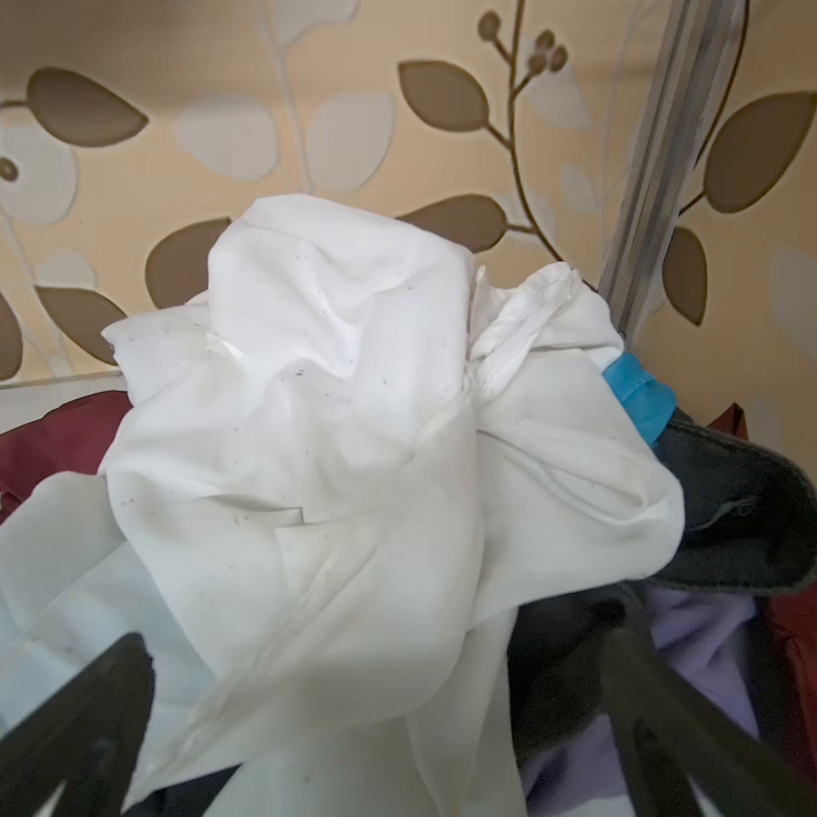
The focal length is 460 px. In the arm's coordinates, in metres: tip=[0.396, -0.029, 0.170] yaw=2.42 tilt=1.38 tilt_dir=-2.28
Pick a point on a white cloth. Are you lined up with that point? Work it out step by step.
White cloth: pixel (331, 424)
Where the gripper would land if it went straight down: (383, 785)
Gap right in the image ≈ -0.016 m
Gap up in the image ≈ 0.097 m
Image right, in the arm's axes = (cos(yaw), sin(yaw)) = (cos(2.42), sin(2.42)) = (-0.751, 0.661)
Image up, in the arm's axes = (-sin(yaw), cos(yaw)) = (-0.661, -0.751)
Move = gap right × image right + gap up × image up = -0.016 × (-0.751, 0.661) + 0.097 × (-0.661, -0.751) = (-0.052, -0.083) m
New position = tip + move = (0.396, -0.029) + (-0.052, -0.083) = (0.344, -0.112) m
Distance to move = √((-0.052)² + (-0.083)²) = 0.098 m
Lined up (within 0.02 m)? 0.098 ≥ 0.02, so no
